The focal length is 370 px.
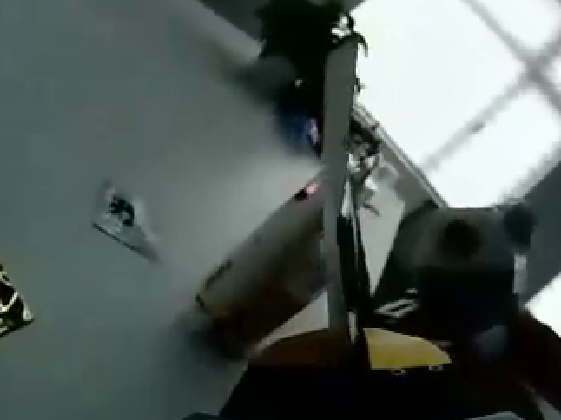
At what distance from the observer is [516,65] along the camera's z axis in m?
1.97

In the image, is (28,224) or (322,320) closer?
(28,224)

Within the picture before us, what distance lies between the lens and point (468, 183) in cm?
219.0

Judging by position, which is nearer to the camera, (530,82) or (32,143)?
(32,143)

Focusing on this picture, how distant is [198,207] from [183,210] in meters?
0.03

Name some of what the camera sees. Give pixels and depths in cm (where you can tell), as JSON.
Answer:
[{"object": "small packet", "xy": [122, 217], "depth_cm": 29.1}, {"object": "thin pale strip", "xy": [341, 179]}]

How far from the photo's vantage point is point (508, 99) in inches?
79.65

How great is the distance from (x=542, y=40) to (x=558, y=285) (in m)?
1.76

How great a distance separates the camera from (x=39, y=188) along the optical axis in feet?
0.76

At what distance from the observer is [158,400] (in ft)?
0.67

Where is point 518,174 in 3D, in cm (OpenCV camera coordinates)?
(156.0, -20.8, 205.9)

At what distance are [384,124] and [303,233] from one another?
230.0 cm

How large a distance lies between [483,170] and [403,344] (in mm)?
2437

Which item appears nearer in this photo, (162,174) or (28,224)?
(28,224)

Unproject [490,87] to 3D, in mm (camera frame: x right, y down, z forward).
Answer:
(1381, -801, 2056)

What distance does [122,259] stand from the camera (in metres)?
0.26

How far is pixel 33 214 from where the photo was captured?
216 mm

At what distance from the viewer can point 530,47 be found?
1.91 metres
